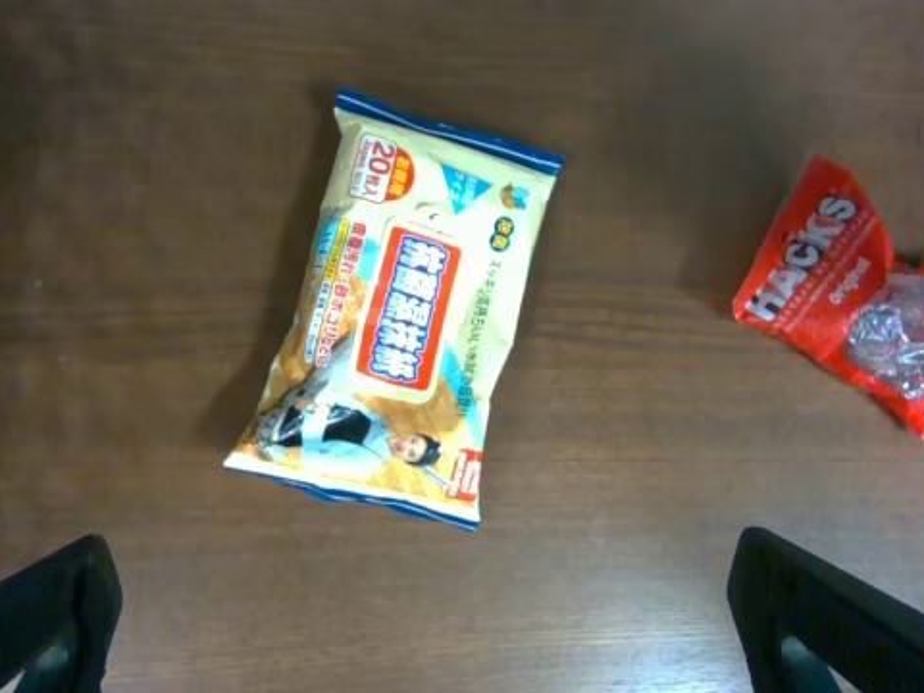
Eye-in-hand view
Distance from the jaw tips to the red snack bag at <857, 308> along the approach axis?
Roughly 27.7 cm
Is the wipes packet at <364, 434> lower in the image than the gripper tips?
No
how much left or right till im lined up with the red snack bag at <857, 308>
26.0 cm to the right
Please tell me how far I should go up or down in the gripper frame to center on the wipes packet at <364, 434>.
10.8 cm down
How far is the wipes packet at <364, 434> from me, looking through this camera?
Roughly 32.1 cm
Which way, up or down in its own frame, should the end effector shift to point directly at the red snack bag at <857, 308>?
Down
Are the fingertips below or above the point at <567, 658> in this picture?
Above
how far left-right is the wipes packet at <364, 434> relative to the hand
3.2 cm to the left
